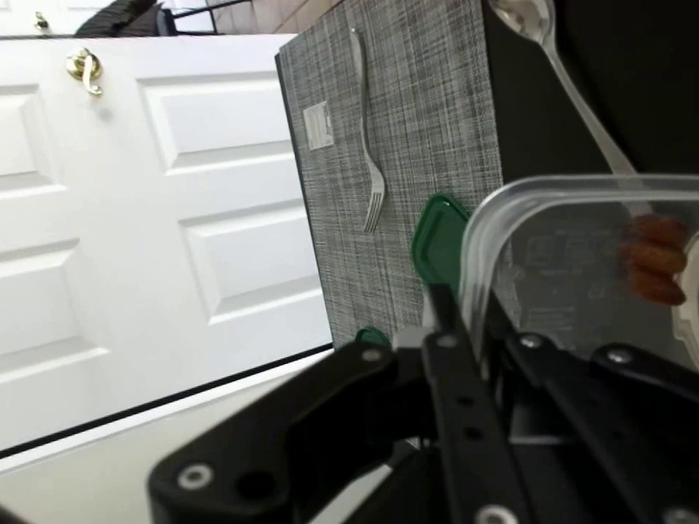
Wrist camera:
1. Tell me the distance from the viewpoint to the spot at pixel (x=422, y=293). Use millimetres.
484
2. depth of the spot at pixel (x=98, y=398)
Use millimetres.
950
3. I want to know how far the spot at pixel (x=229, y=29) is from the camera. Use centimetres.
294.7
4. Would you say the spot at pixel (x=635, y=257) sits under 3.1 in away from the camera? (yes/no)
No
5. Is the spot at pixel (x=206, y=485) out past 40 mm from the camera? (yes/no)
Yes
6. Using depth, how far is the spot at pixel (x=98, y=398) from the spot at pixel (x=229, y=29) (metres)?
2.517
